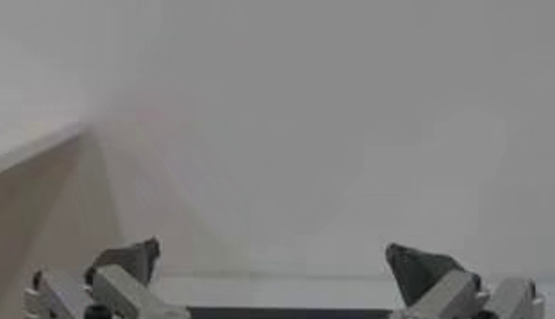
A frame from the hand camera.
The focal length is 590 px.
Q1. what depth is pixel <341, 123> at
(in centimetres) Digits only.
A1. 67.8

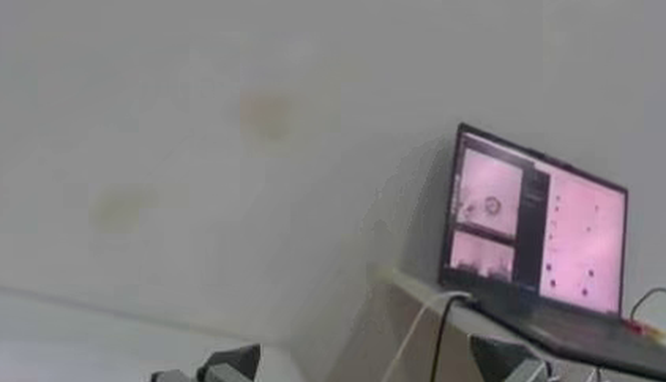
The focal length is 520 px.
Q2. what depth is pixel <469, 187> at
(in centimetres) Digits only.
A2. 79.3

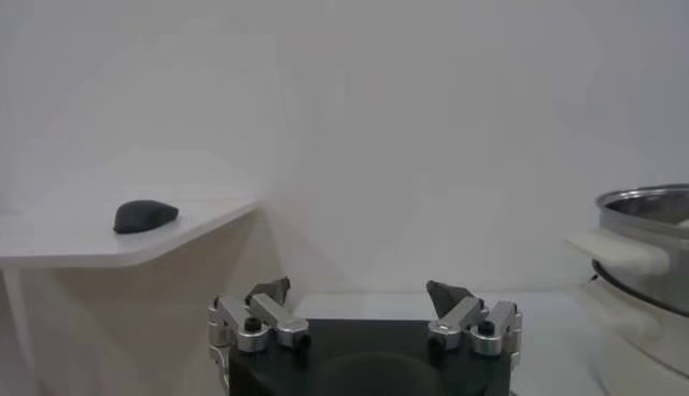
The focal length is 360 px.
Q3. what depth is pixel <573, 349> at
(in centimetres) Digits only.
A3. 48.2

